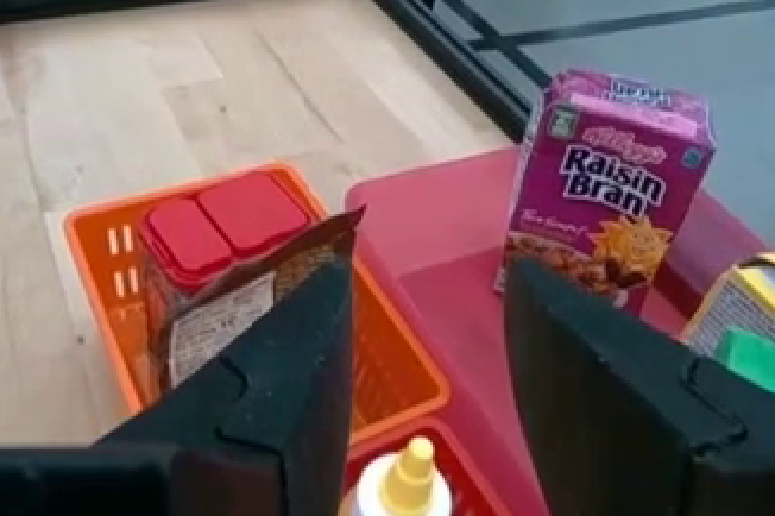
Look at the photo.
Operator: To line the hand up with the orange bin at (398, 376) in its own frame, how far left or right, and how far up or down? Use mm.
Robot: Right by 9 mm, down by 138 mm
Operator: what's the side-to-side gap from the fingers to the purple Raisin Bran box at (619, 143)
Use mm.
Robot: Right by 107 mm
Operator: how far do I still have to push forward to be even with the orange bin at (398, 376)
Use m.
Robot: 0.166 m
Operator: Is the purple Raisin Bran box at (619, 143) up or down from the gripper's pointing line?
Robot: Down
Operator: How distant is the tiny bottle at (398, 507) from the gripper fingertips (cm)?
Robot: 12.5 cm
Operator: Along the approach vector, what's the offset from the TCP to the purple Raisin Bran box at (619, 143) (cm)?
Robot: 22.1 cm
